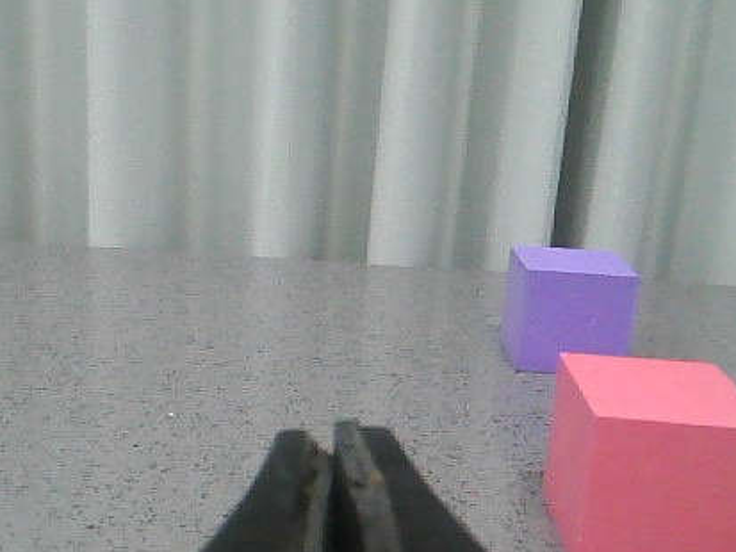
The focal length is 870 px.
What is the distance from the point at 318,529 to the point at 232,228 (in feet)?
2.13

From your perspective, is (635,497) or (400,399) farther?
(400,399)

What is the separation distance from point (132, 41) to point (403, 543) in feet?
2.15

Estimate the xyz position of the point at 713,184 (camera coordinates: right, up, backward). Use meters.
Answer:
(0.284, 0.075, -0.739)

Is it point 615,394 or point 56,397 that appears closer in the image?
point 615,394

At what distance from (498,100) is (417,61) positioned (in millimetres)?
75

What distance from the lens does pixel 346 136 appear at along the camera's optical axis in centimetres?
72.3

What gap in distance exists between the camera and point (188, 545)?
0.989ft

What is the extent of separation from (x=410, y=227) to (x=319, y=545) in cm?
62.5

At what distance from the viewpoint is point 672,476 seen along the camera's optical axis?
29.3 cm

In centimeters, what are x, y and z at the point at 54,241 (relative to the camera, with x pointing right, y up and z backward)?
(-26.9, 3.0, -74.0)

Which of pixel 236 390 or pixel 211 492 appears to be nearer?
pixel 211 492

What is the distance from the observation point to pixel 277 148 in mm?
691

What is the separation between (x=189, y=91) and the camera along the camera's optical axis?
2.340 ft

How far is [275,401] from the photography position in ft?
1.40

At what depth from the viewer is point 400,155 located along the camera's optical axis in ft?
2.27

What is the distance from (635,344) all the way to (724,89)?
0.906ft

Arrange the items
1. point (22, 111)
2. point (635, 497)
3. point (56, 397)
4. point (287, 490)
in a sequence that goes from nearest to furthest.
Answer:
point (287, 490), point (635, 497), point (56, 397), point (22, 111)

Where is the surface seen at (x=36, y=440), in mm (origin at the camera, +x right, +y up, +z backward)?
(-142, -71, -370)

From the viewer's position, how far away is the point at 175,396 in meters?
0.43

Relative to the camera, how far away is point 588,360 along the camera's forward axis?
34.1 centimetres

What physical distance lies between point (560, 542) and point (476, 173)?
44.0 cm

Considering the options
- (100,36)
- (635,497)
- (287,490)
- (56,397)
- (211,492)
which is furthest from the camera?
(100,36)
